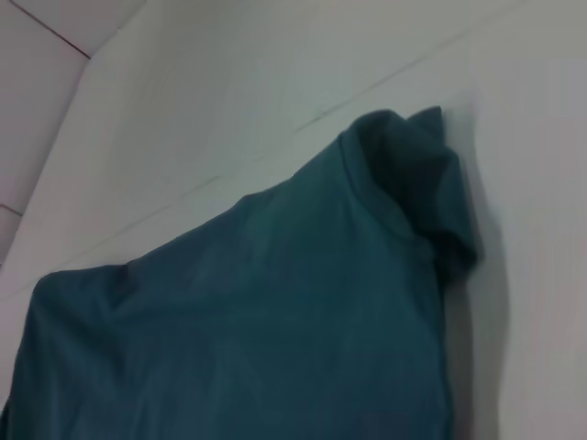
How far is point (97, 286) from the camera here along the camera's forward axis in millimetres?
583

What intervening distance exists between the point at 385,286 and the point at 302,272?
0.076 metres

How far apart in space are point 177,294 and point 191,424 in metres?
0.129

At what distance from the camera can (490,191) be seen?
0.300m

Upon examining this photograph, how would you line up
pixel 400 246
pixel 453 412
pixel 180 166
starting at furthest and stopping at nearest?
pixel 180 166 > pixel 400 246 > pixel 453 412

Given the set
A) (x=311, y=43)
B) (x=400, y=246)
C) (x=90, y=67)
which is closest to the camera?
(x=400, y=246)

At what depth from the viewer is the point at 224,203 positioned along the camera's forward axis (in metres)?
0.498

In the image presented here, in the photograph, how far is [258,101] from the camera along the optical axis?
1.798ft

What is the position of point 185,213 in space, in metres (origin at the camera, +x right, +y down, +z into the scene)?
(-0.110, -0.009, 0.543)

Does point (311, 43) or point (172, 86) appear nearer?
point (311, 43)

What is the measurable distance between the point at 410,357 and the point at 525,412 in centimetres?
5.8

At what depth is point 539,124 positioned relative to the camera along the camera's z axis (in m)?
0.299

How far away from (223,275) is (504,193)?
230mm

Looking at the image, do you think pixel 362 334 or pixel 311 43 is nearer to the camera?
pixel 362 334

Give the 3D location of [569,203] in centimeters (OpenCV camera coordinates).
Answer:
(12.8, -0.9, 26.5)

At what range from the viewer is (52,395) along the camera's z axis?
54.0cm

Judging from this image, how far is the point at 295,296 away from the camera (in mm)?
365

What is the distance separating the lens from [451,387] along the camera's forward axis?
26.3cm

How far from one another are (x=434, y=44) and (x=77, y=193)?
608mm

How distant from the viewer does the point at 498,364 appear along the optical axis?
25.1 cm

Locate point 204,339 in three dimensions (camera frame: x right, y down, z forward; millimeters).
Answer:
(-70, 87, 414)

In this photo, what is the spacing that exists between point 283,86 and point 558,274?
337 mm
